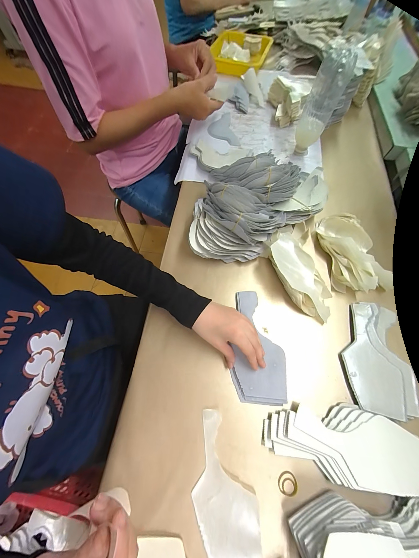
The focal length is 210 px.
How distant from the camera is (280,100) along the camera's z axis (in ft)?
1.862

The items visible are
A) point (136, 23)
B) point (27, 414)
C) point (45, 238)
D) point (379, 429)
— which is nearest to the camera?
point (27, 414)

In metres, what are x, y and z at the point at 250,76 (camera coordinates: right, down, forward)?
(0.121, -0.602, 0.616)

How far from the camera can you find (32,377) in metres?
0.224

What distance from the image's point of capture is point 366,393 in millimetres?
334

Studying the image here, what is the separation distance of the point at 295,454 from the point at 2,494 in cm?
34.9

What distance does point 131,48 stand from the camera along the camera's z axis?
448 mm

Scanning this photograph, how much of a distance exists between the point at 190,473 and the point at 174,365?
5.81 inches

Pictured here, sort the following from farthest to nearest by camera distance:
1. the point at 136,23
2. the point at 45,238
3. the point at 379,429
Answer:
1. the point at 136,23
2. the point at 379,429
3. the point at 45,238

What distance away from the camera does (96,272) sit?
0.360 meters

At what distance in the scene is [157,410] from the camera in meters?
0.330

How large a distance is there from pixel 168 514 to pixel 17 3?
2.692 ft

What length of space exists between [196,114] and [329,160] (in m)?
0.361

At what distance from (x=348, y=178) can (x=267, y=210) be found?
25.6cm

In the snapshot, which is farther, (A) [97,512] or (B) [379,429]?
(B) [379,429]

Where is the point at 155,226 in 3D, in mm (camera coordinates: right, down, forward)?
(-327, -321, 1258)

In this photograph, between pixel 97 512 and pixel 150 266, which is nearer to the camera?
pixel 97 512

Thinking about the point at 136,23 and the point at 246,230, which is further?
the point at 136,23

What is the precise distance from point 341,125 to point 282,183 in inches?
14.82

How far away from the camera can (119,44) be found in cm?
43.3

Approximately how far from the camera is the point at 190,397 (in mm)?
339

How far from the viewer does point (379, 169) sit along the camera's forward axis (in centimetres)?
51.6

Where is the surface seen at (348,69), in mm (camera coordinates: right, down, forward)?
(251, -378, 373)
